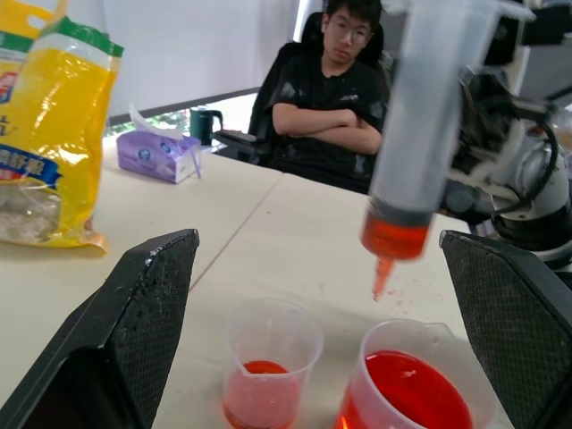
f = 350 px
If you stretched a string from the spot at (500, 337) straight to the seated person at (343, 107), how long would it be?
Approximately 47.1 in.
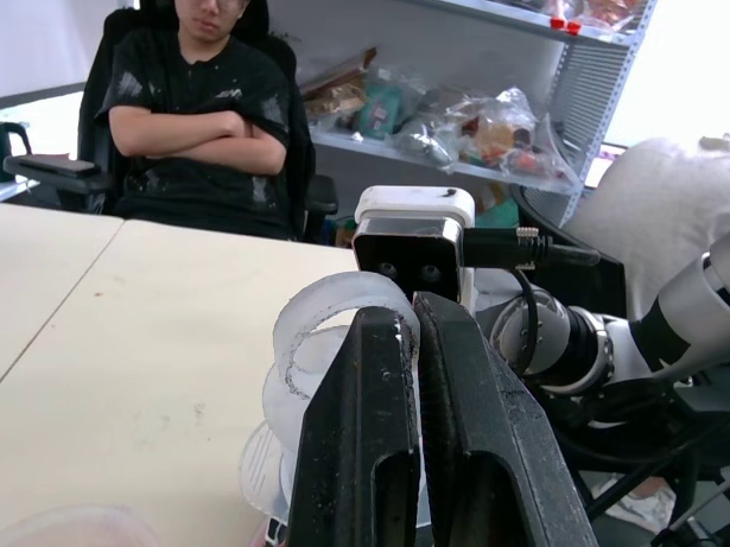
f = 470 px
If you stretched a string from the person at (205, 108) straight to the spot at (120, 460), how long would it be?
Approximately 36.7 in.
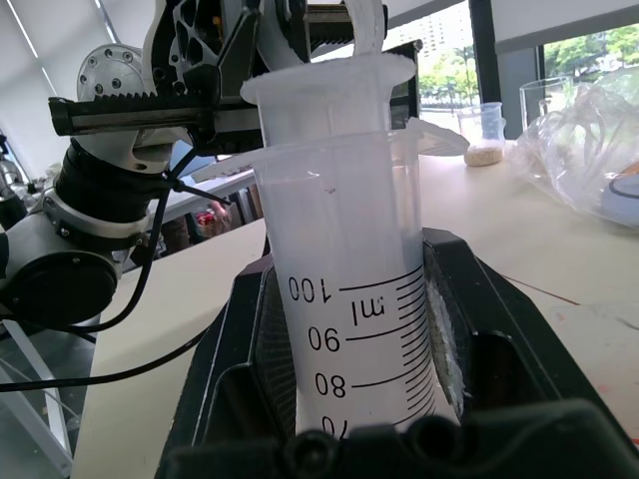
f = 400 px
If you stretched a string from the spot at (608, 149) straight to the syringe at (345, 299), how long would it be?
Approximately 18.0 in.
